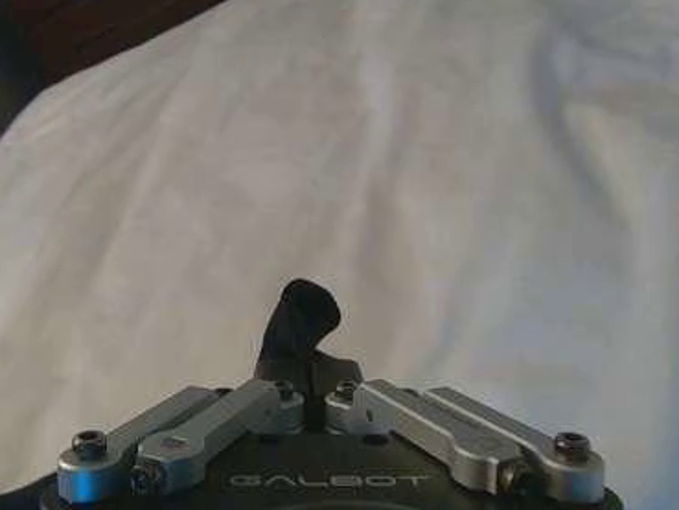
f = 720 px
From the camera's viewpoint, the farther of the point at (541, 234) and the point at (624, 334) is the point at (541, 234).
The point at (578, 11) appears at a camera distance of 607 millimetres.
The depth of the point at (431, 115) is 564 millimetres.
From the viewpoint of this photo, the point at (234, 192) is 647 millimetres away.
